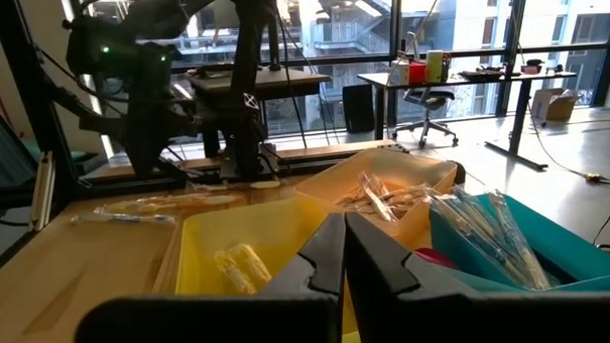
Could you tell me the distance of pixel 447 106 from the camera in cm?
376.6

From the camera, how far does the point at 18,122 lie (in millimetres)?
3081

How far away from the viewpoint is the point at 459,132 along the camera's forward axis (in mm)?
3689

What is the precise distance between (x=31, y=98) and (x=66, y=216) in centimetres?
21.7

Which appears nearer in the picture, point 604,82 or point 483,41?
point 483,41

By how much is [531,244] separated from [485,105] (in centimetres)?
397.1

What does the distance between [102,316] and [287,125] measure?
3.635 m

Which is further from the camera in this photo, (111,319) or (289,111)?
(289,111)

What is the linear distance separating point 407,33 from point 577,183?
7.067 feet

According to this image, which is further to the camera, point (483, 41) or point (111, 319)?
point (483, 41)

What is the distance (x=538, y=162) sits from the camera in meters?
2.792

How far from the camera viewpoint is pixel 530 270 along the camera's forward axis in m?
0.337

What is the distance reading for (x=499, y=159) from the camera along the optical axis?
2941 mm

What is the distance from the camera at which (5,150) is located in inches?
106.95

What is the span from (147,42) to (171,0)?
7.5 centimetres

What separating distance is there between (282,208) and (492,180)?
2594mm

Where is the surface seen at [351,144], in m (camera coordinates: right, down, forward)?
(0.126, -0.072, 0.880)

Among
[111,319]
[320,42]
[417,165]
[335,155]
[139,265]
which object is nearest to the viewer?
[111,319]

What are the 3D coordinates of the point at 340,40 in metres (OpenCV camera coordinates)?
(0.380, -1.390, 3.448)

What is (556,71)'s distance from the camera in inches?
99.48

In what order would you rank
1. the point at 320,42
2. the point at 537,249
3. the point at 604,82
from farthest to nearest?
the point at 604,82 → the point at 320,42 → the point at 537,249

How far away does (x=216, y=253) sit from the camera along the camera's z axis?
464mm

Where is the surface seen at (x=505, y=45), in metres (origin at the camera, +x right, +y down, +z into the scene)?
(2.349, -1.468, 3.689)
